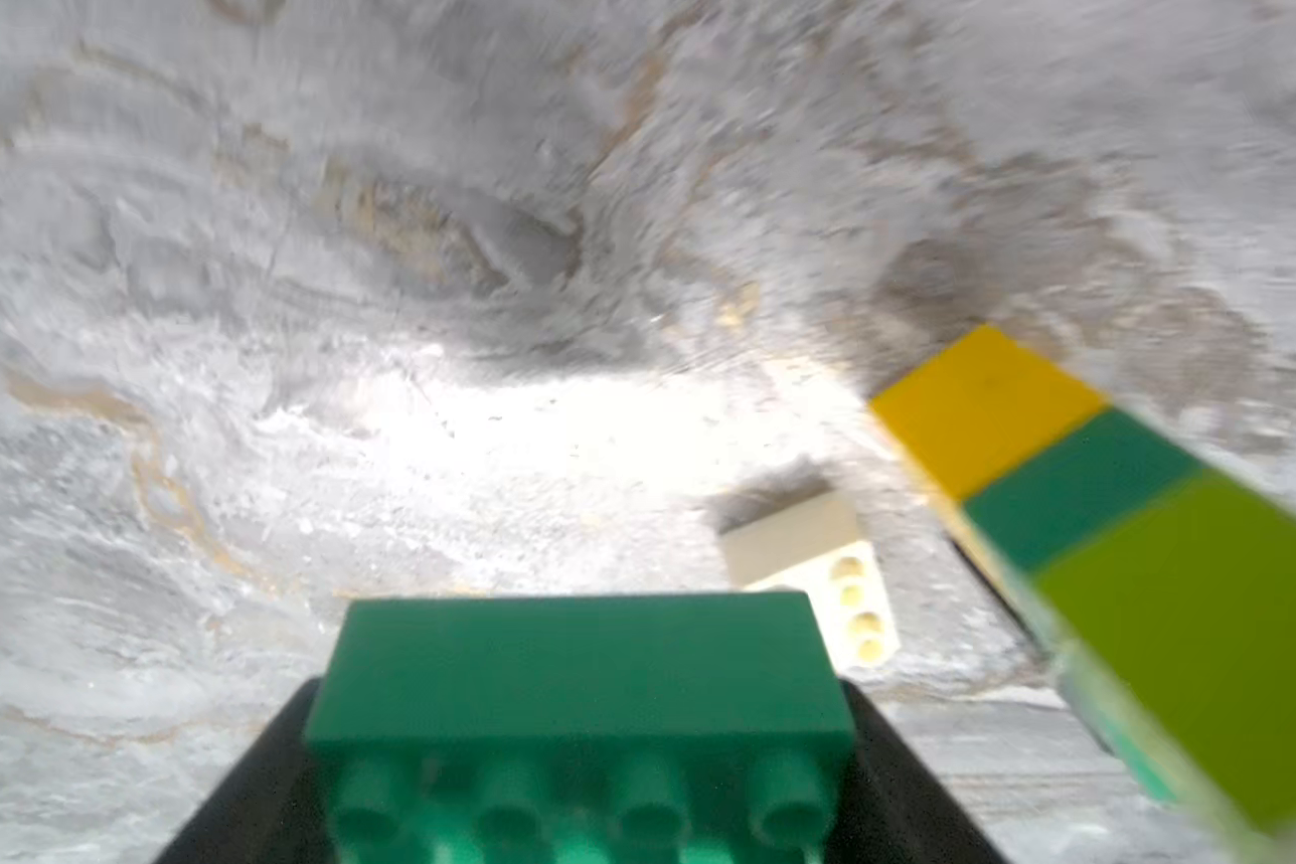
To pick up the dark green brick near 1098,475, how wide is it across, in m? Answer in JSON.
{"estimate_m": 0.016}
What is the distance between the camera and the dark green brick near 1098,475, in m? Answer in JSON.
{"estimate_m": 0.110}
